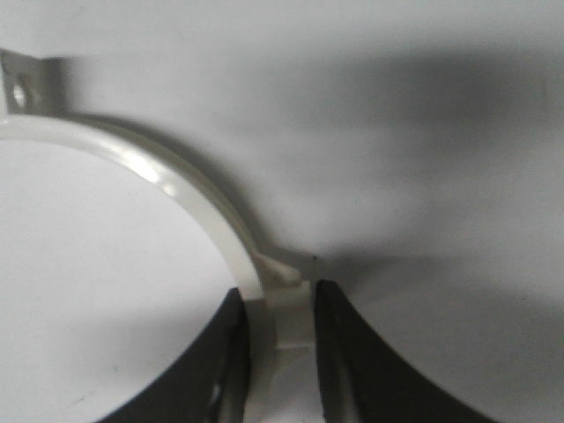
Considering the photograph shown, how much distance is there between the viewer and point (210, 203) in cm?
9.9

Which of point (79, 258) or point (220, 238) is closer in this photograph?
point (220, 238)

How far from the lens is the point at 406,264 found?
0.134 m

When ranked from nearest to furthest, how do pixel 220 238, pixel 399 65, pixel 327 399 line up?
pixel 327 399, pixel 220 238, pixel 399 65

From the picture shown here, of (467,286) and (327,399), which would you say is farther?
(467,286)

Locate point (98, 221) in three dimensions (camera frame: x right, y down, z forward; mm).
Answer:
(-53, 6, 129)

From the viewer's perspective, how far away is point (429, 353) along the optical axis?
5.43 inches

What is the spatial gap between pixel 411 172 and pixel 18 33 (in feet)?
0.386

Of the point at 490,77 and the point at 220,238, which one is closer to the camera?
the point at 220,238

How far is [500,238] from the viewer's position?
5.25 inches

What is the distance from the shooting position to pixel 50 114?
0.123m

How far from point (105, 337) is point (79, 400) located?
22 millimetres

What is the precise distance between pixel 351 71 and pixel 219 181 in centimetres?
4.9

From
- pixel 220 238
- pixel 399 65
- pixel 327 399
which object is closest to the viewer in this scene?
pixel 327 399

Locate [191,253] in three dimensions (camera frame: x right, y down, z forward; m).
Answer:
(-0.026, 0.016, 0.131)

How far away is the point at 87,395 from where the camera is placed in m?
0.137

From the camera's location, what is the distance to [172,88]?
0.402 ft

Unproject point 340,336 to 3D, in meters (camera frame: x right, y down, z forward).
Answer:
(0.012, 0.027, 0.086)

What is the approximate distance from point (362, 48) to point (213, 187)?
0.058 metres

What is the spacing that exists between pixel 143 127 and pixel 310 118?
0.157 ft

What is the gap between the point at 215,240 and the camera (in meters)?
0.100

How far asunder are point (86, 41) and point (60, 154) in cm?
3.2

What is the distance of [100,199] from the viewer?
12.8cm
